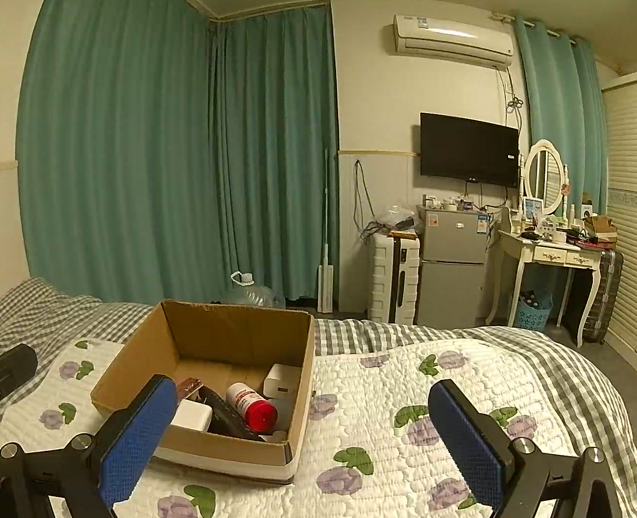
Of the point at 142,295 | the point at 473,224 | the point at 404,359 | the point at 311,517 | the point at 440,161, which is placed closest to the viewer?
the point at 311,517

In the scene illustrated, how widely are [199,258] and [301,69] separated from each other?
1.591 m

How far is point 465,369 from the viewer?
1.176 feet

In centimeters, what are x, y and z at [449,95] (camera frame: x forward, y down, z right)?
(176.5, -117.2, 92.0)

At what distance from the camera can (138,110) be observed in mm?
1269

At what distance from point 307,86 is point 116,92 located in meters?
1.339

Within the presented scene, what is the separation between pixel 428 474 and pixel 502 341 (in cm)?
28.4

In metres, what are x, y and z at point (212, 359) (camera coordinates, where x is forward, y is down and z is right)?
(0.424, 0.152, -0.161)

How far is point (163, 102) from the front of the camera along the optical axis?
146.2 cm

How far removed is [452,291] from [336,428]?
5.172 ft

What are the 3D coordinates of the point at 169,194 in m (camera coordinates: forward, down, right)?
(1.618, -0.401, -0.877)

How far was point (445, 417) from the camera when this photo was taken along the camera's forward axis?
8.5 centimetres

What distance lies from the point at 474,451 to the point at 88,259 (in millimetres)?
1471

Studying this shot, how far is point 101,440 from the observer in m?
0.053

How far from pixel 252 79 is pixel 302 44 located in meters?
0.481

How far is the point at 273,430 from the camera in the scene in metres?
0.301

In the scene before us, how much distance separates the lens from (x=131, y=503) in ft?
0.647

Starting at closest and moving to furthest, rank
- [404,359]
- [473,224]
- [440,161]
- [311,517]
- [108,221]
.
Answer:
[311,517]
[404,359]
[108,221]
[473,224]
[440,161]

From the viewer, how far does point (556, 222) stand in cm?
158.4

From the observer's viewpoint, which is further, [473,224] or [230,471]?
[473,224]

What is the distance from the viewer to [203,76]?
1.856 metres

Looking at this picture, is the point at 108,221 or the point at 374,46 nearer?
the point at 108,221

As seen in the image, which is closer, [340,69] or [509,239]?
[509,239]
